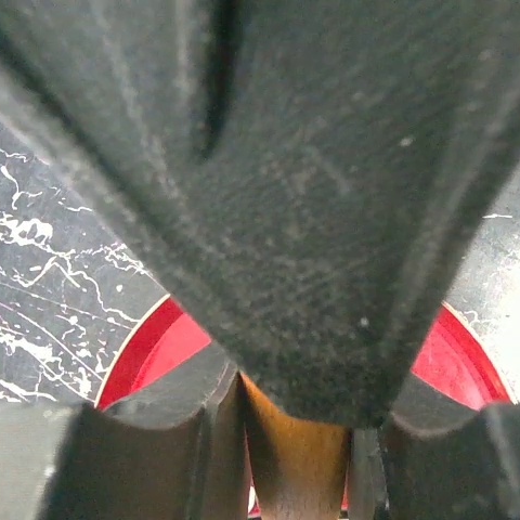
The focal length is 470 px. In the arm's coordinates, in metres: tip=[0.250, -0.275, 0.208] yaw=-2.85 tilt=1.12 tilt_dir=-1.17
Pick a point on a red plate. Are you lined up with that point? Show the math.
Red plate: at (168, 338)
Where the gripper would land if it went straight down: (297, 320)
Offset right in the image ≈ -0.147 m
Offset up in the image ≈ 0.011 m (as if seen from straight overhead; perspective puts the point's pixel below the landing spot)
Image right, in the arm's axes = (cos(yaw), sin(yaw)) = (cos(-2.85), sin(-2.85)) = (-0.958, -0.287)
Image up, in the arm's axes = (-sin(yaw), cos(yaw)) = (0.287, -0.958)
Move = offset right · image right + offset up · image up = -0.147 · (-0.958, -0.287) + 0.011 · (0.287, -0.958) = (0.144, 0.032) m
Goal = tip + move = (0.250, -0.275) + (0.144, 0.032) = (0.394, -0.243) m
Length of the move = √(0.144² + 0.032²) = 0.148 m
Lined up (within 0.02 m)? 0.148 ≥ 0.02, so no
